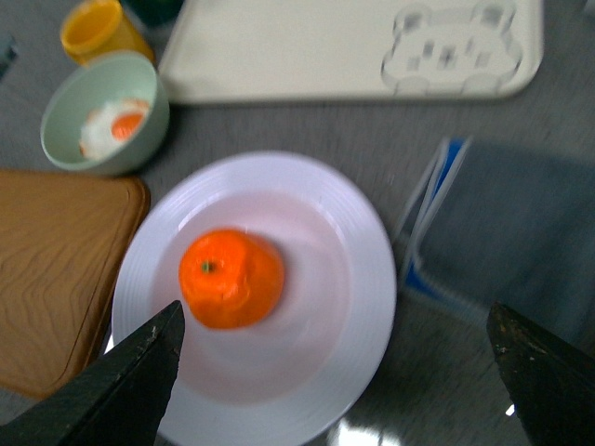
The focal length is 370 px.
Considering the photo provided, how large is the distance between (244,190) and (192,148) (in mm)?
107

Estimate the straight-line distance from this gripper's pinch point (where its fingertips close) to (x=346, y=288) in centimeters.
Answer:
16.3

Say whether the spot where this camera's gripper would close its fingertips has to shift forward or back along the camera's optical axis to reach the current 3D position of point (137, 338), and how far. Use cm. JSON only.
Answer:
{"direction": "back", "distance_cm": 1.9}

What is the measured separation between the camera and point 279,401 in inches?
9.37

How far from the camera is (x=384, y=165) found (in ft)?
1.023

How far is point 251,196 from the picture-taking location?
31.3 cm

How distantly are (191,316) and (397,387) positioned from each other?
16.2 centimetres

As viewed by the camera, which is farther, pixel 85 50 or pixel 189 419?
pixel 85 50

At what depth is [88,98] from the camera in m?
0.402

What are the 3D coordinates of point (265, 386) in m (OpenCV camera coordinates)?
(-0.022, 0.108, 0.252)

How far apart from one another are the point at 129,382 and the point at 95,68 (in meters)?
0.420

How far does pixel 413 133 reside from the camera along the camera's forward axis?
0.316 metres

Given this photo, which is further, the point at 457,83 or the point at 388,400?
the point at 457,83

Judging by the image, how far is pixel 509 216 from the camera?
0.250 m

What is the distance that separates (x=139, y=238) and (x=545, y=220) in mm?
307

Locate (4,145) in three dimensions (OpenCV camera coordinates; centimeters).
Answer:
(-39.0, -10.9, 48.6)

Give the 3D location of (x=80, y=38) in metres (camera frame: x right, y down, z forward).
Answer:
(-0.252, -0.219, 0.425)

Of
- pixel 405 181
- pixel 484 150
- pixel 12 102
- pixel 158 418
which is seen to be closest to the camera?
pixel 158 418

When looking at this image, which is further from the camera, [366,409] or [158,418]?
[366,409]

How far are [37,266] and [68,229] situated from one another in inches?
1.82

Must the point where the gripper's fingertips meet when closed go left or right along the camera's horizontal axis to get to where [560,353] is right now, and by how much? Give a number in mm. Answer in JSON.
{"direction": "right", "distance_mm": 48}

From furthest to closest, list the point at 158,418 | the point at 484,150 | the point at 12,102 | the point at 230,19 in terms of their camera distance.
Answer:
the point at 12,102 > the point at 230,19 > the point at 484,150 > the point at 158,418

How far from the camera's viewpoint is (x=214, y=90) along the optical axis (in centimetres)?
40.1

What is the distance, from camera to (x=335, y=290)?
0.272 meters

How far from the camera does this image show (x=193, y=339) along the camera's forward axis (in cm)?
28.6

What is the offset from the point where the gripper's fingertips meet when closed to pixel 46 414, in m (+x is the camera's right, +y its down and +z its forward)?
(-0.050, 0.009, -0.039)

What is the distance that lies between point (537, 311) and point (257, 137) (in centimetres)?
27.3
